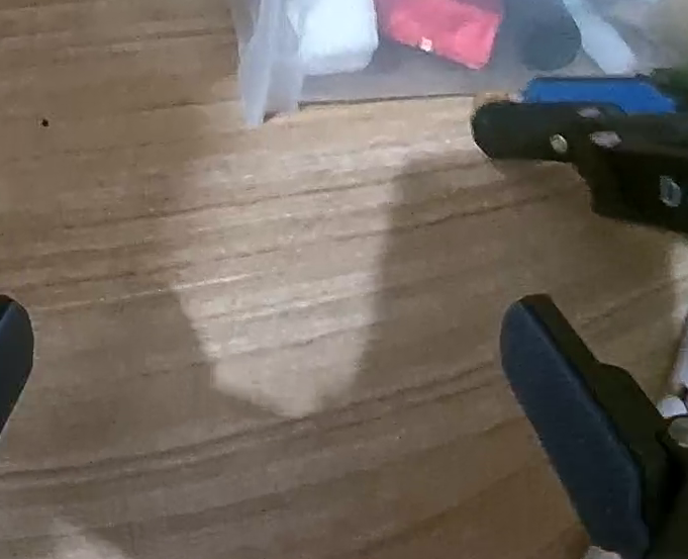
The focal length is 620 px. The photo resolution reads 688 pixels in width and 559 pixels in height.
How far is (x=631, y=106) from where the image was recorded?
0.182 metres

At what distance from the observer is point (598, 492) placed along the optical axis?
80mm

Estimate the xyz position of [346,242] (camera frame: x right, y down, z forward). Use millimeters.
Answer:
(1, -11, 182)

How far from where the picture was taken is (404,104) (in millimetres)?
218

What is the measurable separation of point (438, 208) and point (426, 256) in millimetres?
20

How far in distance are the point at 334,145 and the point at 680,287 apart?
0.131 meters

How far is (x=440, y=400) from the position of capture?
160 mm

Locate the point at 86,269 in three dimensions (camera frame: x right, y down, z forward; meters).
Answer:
(-0.069, -0.001, 0.159)

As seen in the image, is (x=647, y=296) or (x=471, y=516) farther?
(x=647, y=296)

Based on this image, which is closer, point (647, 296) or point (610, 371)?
point (610, 371)

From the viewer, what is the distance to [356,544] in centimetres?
13.6

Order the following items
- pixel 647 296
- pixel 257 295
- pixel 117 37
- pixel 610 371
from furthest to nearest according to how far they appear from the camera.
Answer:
pixel 117 37
pixel 647 296
pixel 257 295
pixel 610 371

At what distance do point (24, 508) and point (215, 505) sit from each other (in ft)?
0.144

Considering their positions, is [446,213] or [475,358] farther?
[446,213]

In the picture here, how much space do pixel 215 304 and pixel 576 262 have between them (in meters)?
0.113

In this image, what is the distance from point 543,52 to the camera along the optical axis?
0.215 m

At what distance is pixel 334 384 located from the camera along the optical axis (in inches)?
6.17

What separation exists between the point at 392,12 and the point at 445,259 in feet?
0.252

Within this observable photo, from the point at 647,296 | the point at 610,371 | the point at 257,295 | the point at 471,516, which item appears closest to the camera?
the point at 610,371

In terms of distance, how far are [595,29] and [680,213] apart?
0.407ft

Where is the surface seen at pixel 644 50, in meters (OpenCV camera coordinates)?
(0.132, -0.090, 0.232)

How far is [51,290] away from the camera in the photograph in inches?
6.05

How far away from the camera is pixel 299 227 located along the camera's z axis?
181 millimetres
